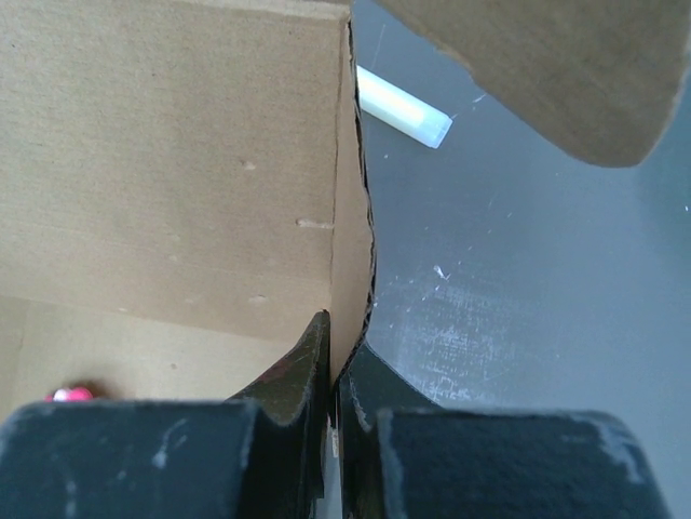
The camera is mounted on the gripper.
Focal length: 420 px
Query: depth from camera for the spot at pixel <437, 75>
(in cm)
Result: 29.0 cm
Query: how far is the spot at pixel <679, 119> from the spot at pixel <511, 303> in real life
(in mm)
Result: 168 mm
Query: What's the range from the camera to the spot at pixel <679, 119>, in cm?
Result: 28.2 cm
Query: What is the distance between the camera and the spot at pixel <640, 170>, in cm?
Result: 28.3 cm
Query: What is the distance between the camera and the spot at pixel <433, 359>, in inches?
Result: 11.3 in
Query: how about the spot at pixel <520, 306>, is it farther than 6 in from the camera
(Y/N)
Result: Y
